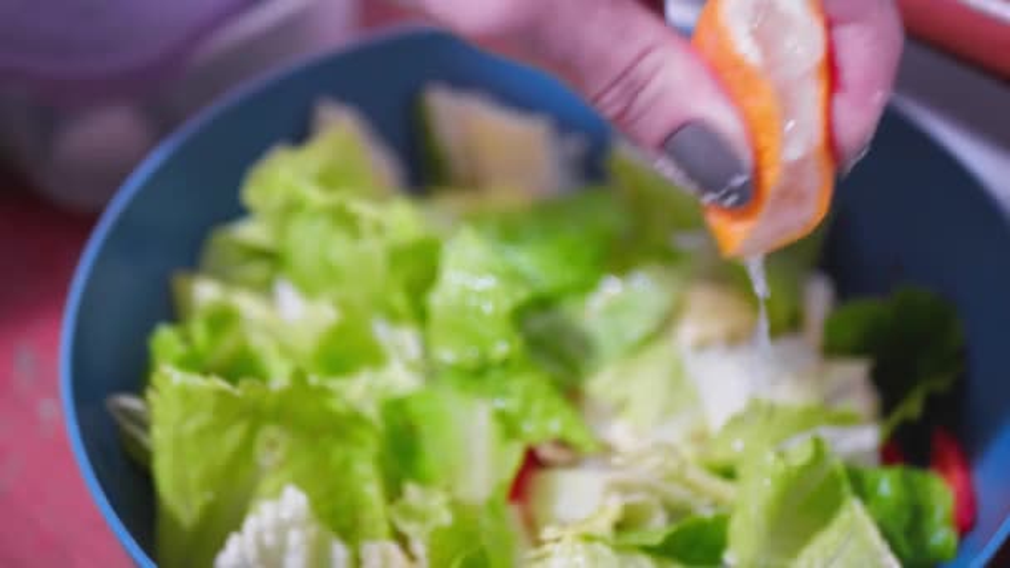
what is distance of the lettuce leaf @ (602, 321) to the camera The lettuce leaf @ (602, 321) sits about 39.5 cm away.
